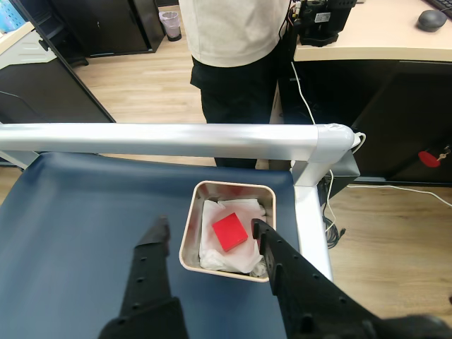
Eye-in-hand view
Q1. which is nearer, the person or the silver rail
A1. The silver rail.

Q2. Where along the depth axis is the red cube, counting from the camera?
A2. 6.8 in.

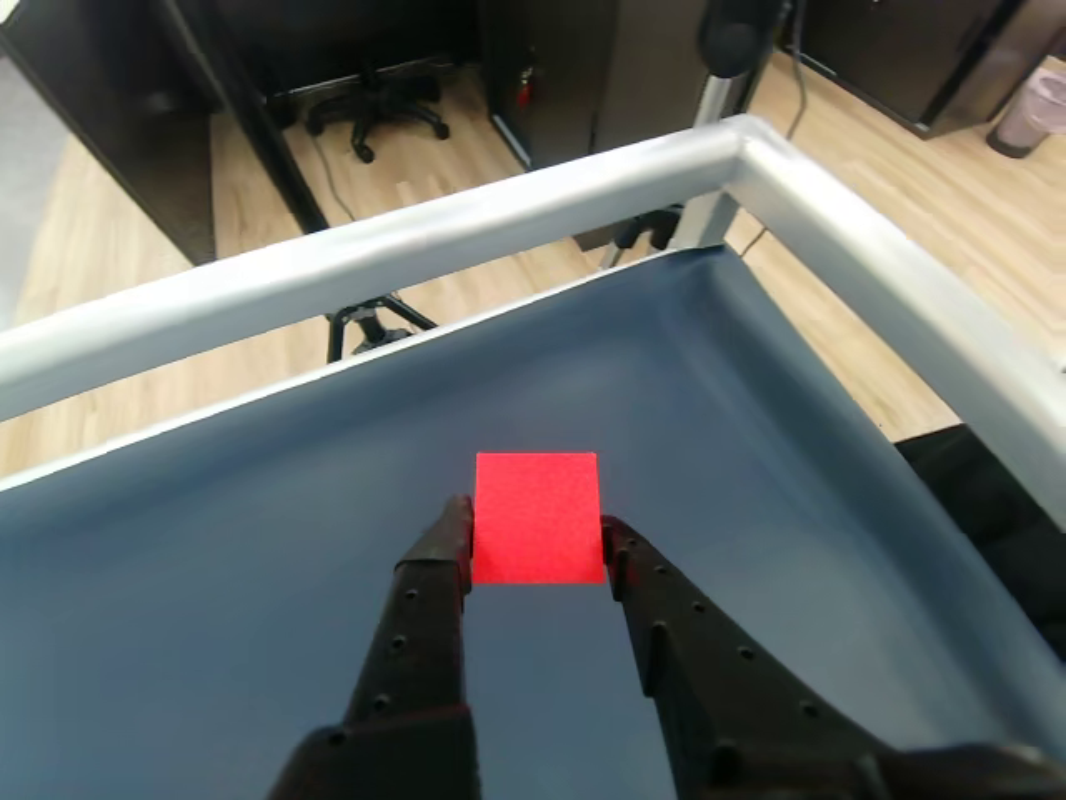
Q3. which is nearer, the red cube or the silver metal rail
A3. The red cube.

